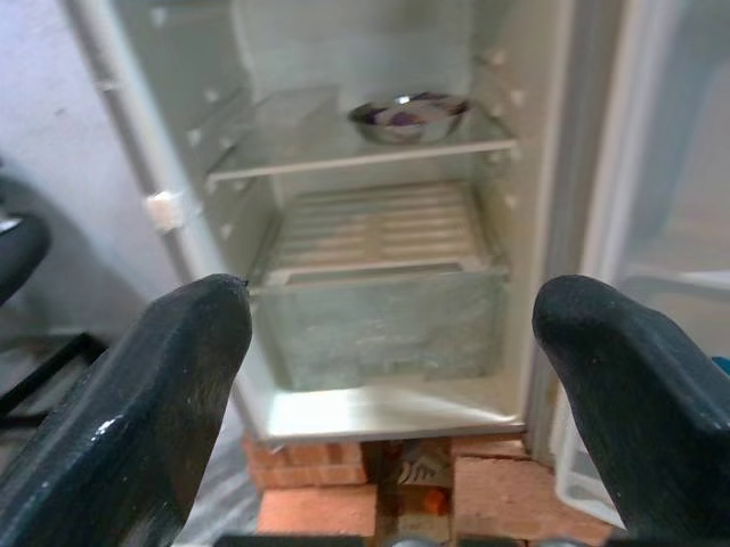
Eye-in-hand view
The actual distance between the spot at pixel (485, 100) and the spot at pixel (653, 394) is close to 63.4 centimetres.
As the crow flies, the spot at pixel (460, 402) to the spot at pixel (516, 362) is 12.0 centimetres.
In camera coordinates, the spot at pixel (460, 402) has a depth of 71.2 centimetres.
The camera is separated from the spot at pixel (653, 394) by 6.7 centimetres.
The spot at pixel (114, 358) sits 6.6 centimetres from the camera.
